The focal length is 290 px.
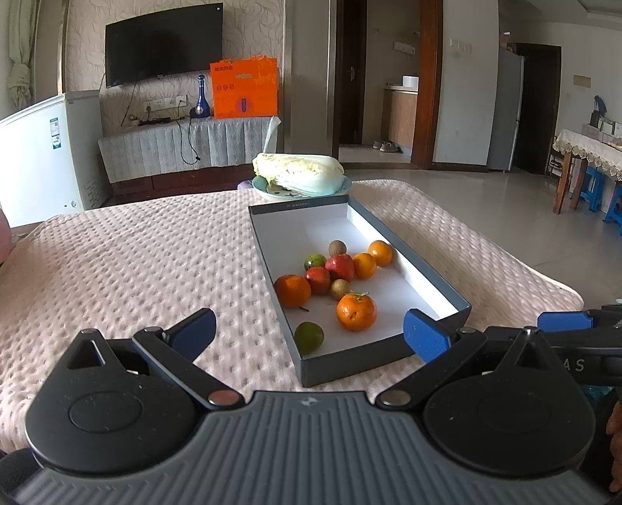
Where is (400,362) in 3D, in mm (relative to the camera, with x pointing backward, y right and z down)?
(-245, 84, 111)

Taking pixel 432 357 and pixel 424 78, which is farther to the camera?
pixel 424 78

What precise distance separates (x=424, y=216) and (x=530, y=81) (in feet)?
13.043

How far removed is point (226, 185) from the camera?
1.847 m

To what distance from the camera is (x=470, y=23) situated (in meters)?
1.866

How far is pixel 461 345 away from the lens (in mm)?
81

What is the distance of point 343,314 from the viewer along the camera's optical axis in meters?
0.274

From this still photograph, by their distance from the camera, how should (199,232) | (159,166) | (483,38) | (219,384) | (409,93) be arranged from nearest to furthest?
(219,384)
(199,232)
(159,166)
(483,38)
(409,93)

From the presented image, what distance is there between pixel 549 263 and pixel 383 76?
9.704 ft

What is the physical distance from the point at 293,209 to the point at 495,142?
3.261 metres

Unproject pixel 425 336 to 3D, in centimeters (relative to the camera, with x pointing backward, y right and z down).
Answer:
(-11.0, 4.8, 3.9)

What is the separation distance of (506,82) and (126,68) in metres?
3.655

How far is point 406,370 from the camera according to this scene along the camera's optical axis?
23.7 centimetres

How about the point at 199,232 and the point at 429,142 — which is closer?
the point at 199,232

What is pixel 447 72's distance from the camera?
2132 millimetres

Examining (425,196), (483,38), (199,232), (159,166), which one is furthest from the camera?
(483,38)

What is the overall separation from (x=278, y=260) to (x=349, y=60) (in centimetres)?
349.5

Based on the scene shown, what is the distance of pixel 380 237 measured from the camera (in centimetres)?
41.1

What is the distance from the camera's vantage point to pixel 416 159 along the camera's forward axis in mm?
2732

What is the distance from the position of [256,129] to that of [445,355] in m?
1.834

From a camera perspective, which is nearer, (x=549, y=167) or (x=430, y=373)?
(x=430, y=373)

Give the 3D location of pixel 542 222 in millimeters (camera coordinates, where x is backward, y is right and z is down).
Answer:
(-1808, 1901, -171)

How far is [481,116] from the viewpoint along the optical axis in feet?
8.023
